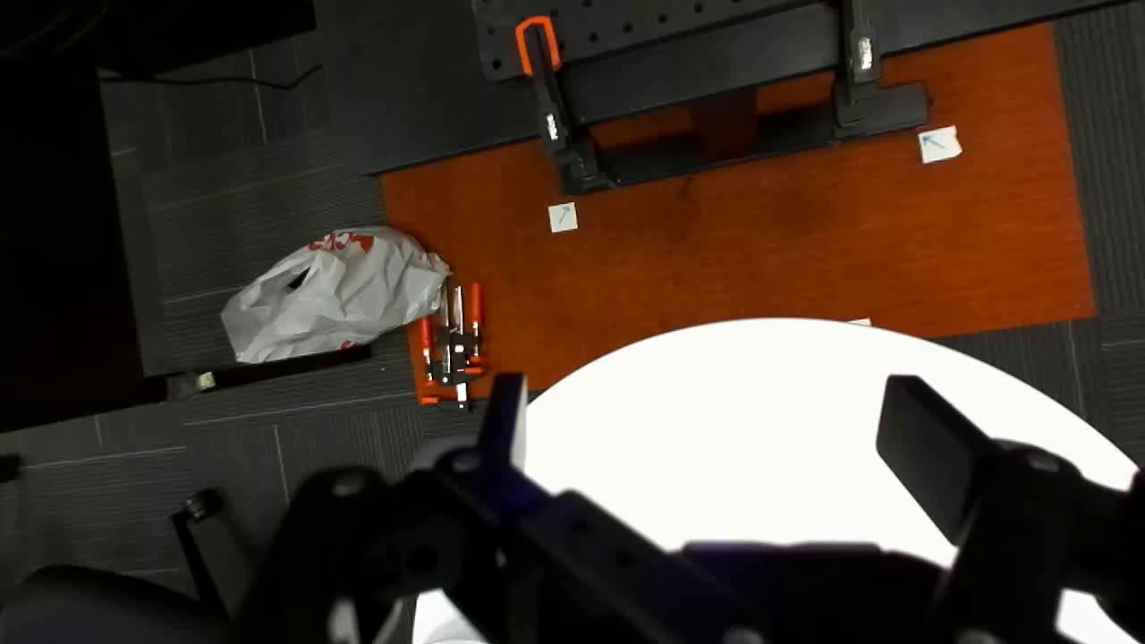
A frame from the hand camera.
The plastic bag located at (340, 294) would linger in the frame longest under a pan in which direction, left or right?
left
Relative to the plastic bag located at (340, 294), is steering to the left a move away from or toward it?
toward
